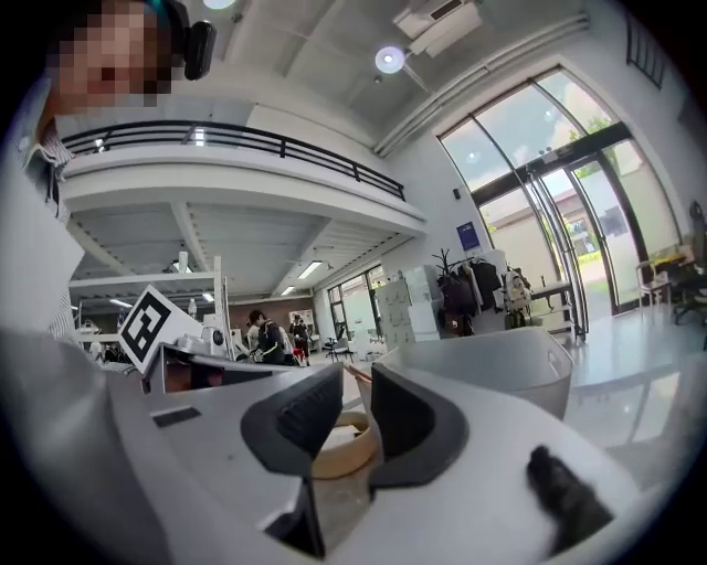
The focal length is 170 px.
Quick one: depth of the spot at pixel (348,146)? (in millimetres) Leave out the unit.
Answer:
3126
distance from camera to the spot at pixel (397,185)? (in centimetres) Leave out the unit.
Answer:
352.1
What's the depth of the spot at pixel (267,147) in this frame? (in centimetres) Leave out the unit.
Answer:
184.6
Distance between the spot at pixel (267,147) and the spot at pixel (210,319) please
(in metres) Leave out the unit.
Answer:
2.374
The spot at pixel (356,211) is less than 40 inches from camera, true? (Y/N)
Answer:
N
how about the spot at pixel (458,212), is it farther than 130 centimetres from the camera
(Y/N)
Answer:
Y
